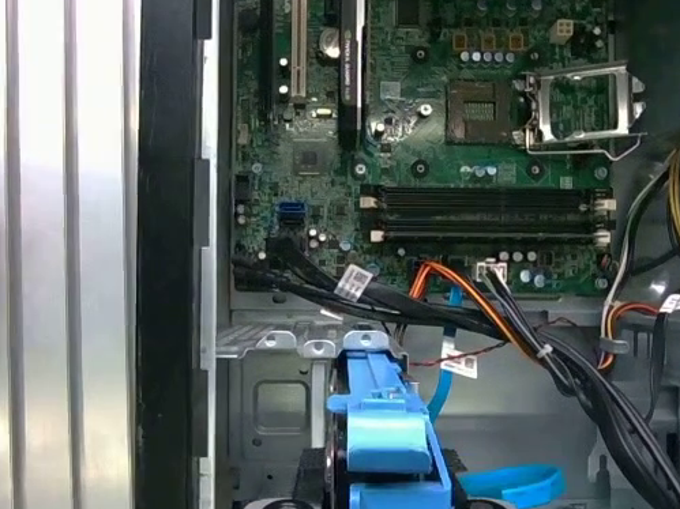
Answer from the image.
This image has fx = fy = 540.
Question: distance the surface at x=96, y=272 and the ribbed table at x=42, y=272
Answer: 3.6 cm

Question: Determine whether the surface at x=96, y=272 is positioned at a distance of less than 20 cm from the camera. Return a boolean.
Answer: False

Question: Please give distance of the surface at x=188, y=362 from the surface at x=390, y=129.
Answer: 21.8 cm

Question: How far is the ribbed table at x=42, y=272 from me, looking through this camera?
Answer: 36.3 cm

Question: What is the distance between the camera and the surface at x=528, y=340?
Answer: 29.2 cm

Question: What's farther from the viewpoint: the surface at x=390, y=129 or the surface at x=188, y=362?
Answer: The surface at x=390, y=129

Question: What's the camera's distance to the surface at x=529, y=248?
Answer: 34.5 cm

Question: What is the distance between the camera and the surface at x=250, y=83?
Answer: 35.2 cm

